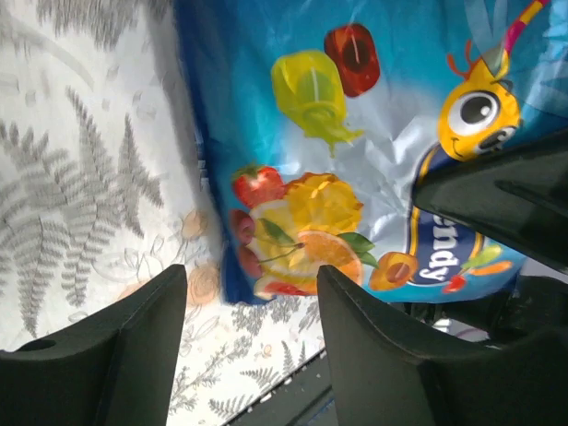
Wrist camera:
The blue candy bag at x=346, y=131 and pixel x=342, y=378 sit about 0.10 metres from each other.
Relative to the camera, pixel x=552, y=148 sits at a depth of 0.17 metres.
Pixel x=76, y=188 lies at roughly 0.17 metres from the camera.
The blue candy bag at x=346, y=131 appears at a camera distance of 0.17 metres.
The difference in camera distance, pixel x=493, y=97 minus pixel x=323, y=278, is 0.03 metres.
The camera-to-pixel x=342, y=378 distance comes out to 0.11 metres.
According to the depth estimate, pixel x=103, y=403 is 0.07 metres from the camera.
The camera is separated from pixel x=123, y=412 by 0.08 metres.
